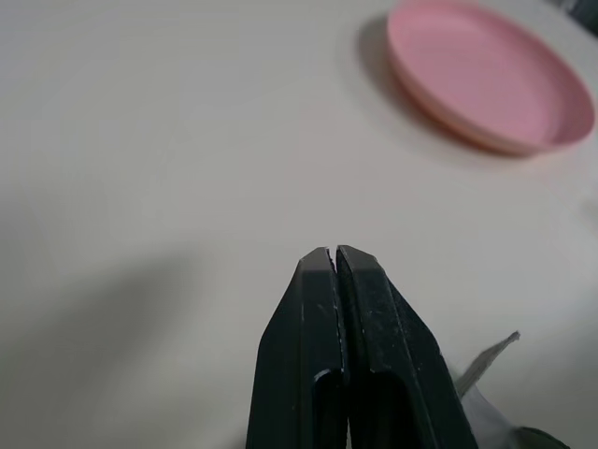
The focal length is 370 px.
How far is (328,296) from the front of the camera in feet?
0.23

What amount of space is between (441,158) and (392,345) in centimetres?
23.5

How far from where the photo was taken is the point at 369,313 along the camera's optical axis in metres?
0.07

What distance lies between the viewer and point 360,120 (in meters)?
0.27

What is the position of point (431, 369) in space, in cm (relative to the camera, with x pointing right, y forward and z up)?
(2.2, 6.1, -2.4)

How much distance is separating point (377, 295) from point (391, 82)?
273 mm

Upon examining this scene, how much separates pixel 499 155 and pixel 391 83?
0.10 m

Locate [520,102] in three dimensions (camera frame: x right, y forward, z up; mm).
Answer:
(205, 336, 114)

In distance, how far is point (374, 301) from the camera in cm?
6.8

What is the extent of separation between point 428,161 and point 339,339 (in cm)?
22.7

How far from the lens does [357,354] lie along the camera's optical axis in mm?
62

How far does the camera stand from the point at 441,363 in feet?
0.20

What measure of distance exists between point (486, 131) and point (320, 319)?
9.89 inches

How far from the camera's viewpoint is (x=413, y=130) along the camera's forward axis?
276 millimetres

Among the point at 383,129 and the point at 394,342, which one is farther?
the point at 383,129

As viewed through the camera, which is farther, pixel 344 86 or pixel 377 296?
pixel 344 86

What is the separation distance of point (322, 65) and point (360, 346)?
0.27 m

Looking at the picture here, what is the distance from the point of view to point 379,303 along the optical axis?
6.8cm

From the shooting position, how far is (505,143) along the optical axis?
10.54 inches

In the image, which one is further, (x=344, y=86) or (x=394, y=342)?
(x=344, y=86)

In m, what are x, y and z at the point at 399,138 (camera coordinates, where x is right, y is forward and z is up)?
(0.073, 0.268, 0.063)
